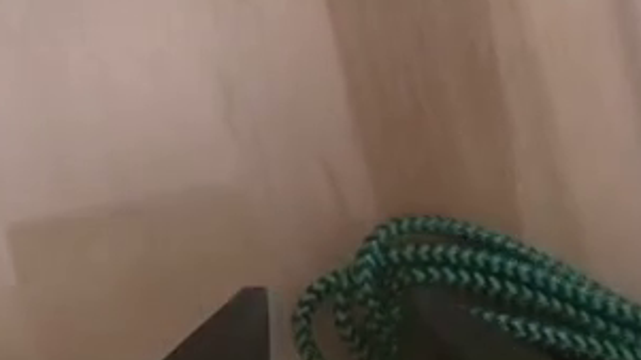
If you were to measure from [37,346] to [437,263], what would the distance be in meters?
0.077

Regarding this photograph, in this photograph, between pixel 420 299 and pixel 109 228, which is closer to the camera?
pixel 420 299

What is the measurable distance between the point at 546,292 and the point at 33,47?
10.2 centimetres

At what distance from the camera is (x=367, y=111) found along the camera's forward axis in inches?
4.97

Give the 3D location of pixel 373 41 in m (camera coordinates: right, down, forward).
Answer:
(0.009, -0.025, 0.126)

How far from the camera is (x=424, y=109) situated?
126 millimetres

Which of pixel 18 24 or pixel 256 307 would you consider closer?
pixel 256 307

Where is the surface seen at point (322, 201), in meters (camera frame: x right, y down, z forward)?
(0.000, 0.004, 0.127)

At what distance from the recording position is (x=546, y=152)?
0.414 feet

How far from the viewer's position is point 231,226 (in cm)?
12.8

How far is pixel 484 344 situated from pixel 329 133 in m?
0.054

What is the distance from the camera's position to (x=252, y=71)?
0.126m

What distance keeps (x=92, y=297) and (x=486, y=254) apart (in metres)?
0.073

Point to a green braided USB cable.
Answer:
[599, 337]

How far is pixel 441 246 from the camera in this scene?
0.122 metres

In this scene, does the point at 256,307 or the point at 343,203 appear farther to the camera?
the point at 343,203

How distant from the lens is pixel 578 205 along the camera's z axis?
12.7 centimetres

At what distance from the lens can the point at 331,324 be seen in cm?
12.5
